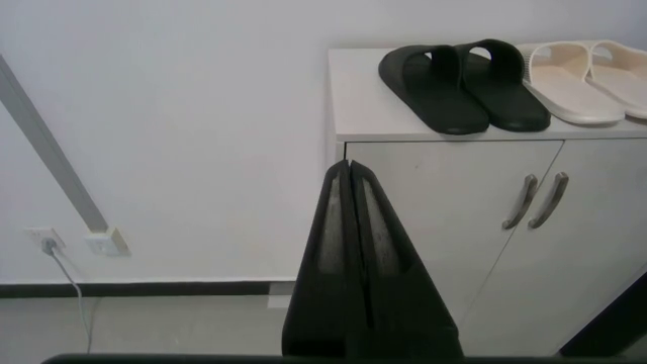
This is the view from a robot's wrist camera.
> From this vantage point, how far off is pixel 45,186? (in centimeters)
About 74.9 centimeters.
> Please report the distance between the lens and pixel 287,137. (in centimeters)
About 69.0 centimeters.
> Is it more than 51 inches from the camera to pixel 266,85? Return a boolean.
False
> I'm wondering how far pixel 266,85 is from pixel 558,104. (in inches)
About 18.1 inches.
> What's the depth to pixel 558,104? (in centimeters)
About 38.7 centimeters.
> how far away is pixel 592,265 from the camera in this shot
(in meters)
About 0.544 meters.
